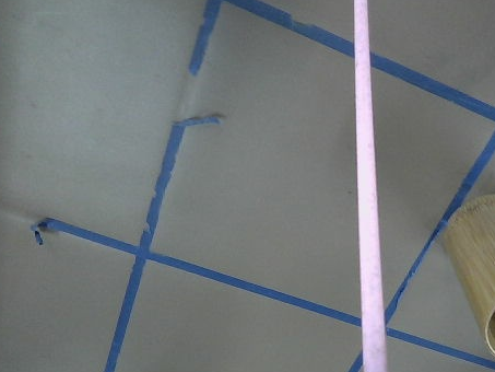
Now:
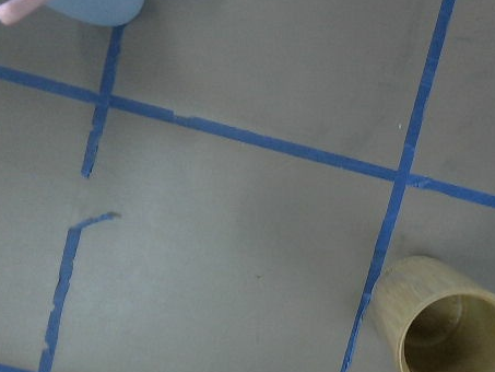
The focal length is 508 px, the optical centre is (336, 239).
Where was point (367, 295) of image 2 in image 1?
[444, 222]
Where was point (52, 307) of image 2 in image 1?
[154, 194]
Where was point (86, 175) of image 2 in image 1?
[194, 72]
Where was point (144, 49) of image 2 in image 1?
out of view
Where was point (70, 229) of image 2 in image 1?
[175, 124]
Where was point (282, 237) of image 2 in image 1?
[378, 160]
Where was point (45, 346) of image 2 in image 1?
[146, 226]
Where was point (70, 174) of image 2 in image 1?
[177, 69]
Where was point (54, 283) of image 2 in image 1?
[155, 173]
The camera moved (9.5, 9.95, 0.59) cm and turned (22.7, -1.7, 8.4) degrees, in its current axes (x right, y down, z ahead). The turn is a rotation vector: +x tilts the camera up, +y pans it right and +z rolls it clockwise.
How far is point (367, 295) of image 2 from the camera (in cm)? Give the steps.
Same point in image 1: (444, 222)
Lens distortion: small
With the camera's turn undone = (444, 222) rotated by (-22.7, 1.7, -8.4) degrees = (479, 413)
Shift in y = 413 - 295 = 118 px
Pixels from centre = 413 - 239 = 174 px
Depth = (focal length * move down - pixels from centre * move ahead) / shift = (508 * 9.95 - 174 * 0.59) / 118 = (5054.6 - 102.66) / 118 = 4951.94 / 118 = 42.0 cm
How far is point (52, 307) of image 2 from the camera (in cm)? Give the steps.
Same point in image 1: (154, 194)
Lens distortion: small
With the camera's turn undone = (154, 194) rotated by (-22.7, 1.7, -8.4) degrees = (172, 427)
Shift in x = 172 - 52 = 120 px
Pixels from centre = 172 - 336 = -164 px
Depth = (focal length * move right - pixels from centre * move ahead) / shift = (508 * 9.5 - (-164) * 0.59) / 120 = (4826 - (-96.76)) / 120 = 4922.76 / 120 = 41.0 cm
